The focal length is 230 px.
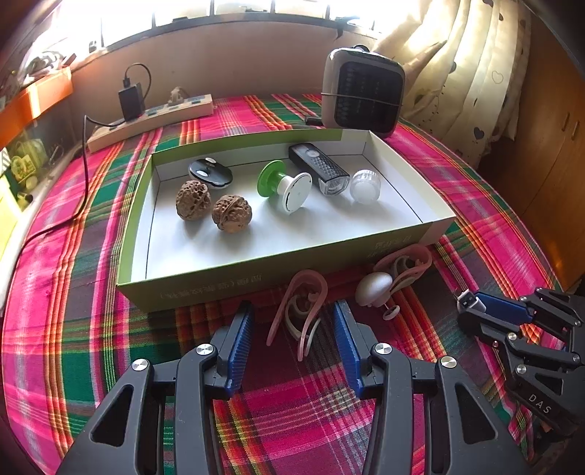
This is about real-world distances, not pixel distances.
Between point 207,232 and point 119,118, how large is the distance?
20.07 inches

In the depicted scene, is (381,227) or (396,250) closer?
(396,250)

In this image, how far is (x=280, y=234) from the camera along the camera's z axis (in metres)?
0.17

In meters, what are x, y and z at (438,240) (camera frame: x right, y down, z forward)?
(0.137, -0.007, 0.178)

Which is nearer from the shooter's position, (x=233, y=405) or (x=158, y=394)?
(x=158, y=394)

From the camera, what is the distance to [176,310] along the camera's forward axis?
0.12 meters

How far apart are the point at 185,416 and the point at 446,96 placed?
34.01 inches

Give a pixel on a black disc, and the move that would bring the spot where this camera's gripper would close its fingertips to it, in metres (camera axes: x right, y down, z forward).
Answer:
(210,174), offset (-0.070, -0.098, 0.047)

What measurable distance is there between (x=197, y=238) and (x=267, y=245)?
0.173 feet

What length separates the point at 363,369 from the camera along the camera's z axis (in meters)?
0.07

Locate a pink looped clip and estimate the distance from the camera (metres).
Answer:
(298, 311), 0.123 metres

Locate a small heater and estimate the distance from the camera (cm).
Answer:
[362, 99], 24.1 cm

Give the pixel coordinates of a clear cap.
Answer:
(366,186)

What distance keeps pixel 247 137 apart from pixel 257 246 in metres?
0.11

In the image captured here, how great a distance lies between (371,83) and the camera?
0.22 metres

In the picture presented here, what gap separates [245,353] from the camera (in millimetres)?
92

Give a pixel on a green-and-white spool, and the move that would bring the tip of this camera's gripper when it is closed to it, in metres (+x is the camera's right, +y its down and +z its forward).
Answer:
(285, 186), offset (-0.005, -0.080, 0.032)

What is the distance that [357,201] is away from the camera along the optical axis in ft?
0.64

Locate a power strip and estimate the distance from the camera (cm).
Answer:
(154,115), 28.3 cm

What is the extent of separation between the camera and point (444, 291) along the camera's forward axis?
0.15 metres

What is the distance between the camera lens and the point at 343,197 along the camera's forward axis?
19.8 centimetres

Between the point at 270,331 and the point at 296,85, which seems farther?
the point at 296,85

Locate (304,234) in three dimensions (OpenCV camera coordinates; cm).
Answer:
(0.9, -1.0, 16.7)
